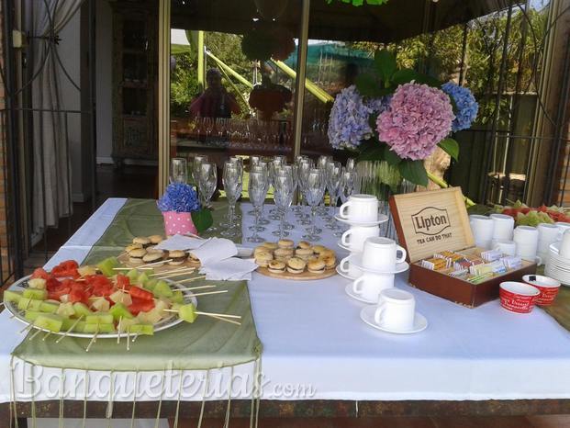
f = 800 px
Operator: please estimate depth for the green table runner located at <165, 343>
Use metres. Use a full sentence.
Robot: The estimated depth of the green table runner located at <165, 343> from the camera is 1.61 m.
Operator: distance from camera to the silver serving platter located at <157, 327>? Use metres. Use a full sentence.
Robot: The distance between the lens and the silver serving platter located at <157, 327> is 1.63 m.
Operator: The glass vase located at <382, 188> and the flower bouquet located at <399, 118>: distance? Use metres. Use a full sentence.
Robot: Between the glass vase located at <382, 188> and the flower bouquet located at <399, 118>, the distance is 0.27 m.
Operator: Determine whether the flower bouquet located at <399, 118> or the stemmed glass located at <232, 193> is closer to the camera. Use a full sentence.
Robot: In the comparison between the flower bouquet located at <399, 118> and the stemmed glass located at <232, 193>, the closer to the camera is the flower bouquet.
